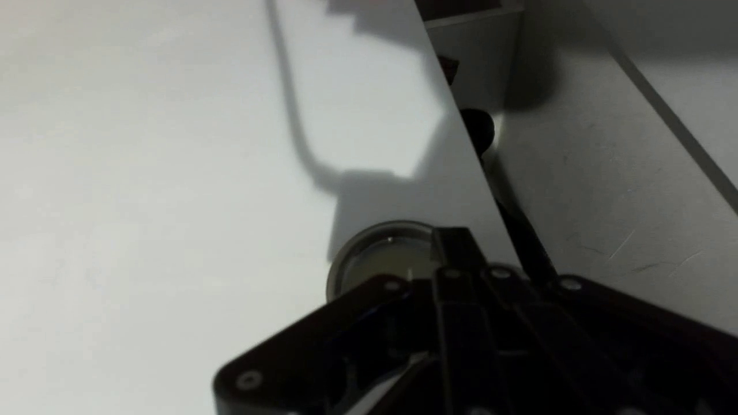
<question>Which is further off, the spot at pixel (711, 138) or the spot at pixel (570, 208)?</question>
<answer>The spot at pixel (570, 208), by depth.</answer>
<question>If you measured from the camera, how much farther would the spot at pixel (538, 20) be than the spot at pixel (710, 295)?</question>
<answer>0.190 m behind.</answer>
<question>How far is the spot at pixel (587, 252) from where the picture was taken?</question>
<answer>The camera is 0.545 m from the spot at pixel (587, 252).</answer>
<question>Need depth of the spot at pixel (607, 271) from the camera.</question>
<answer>0.508 m, roughly.</answer>
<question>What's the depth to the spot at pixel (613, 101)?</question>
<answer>Maybe 0.425 m.</answer>
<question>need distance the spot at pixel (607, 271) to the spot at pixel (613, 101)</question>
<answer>They're about 0.205 m apart.</answer>
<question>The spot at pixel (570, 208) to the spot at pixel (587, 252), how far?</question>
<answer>Close to 0.061 m.</answer>
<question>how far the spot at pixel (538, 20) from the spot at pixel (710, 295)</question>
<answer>Roughly 0.375 m.</answer>
